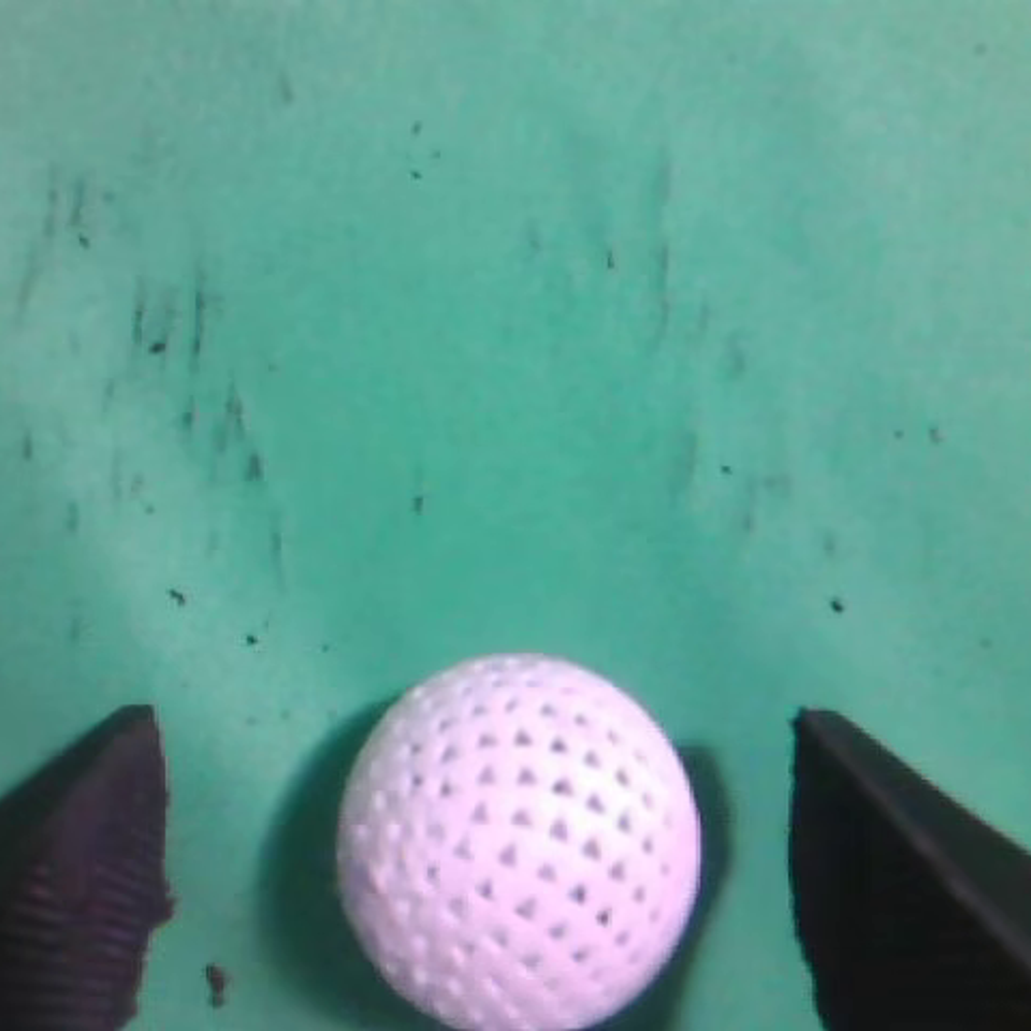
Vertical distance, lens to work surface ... 14cm
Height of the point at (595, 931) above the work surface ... 4cm
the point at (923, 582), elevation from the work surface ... 0cm
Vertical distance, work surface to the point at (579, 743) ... 3cm
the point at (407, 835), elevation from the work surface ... 3cm
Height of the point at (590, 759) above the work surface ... 3cm
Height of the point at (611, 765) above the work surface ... 3cm
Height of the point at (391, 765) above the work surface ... 3cm
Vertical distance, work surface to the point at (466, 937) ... 3cm
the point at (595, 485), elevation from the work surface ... 0cm
